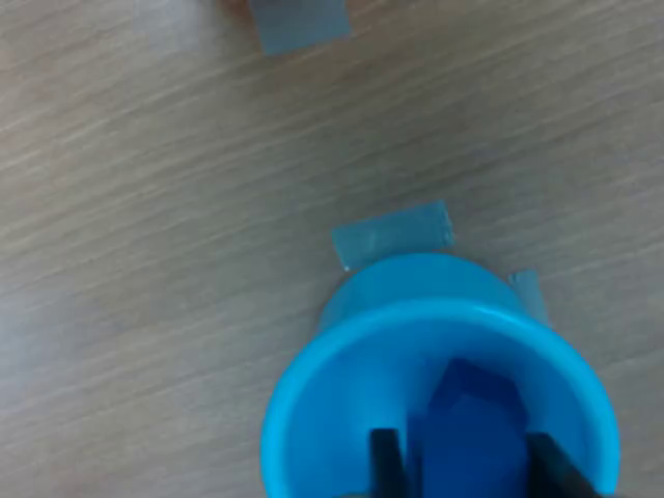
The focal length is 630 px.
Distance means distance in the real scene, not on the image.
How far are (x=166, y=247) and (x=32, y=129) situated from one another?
65 millimetres

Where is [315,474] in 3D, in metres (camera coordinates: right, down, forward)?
(-0.005, 0.074, 0.210)

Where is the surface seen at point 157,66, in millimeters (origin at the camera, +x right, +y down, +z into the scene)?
(-62, -66, 227)

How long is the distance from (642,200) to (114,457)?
0.236 m

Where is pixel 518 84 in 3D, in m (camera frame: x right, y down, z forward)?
(0.064, -0.057, 0.219)

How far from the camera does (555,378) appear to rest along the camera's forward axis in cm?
19.8

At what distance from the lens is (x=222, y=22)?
221 mm

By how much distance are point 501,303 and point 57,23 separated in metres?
0.179

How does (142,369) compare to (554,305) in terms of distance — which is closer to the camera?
(554,305)

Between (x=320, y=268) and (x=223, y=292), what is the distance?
0.131 ft

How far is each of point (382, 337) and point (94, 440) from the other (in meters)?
0.135

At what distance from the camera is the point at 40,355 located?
0.266 meters

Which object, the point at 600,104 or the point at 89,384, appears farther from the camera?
the point at 89,384

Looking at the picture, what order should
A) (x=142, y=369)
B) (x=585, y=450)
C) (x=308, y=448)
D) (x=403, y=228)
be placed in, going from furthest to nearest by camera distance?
(x=142, y=369) → (x=403, y=228) → (x=308, y=448) → (x=585, y=450)

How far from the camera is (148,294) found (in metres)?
0.254

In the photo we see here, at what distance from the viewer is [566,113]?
0.722 feet

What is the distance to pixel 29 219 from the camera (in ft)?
0.816

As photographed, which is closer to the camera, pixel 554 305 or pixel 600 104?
pixel 600 104

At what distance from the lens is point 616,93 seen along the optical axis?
0.217 metres

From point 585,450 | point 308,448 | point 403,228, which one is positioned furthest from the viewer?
point 403,228

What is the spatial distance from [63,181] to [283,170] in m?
0.084

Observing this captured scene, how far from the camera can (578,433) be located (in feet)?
0.620

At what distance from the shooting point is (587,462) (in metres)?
0.183
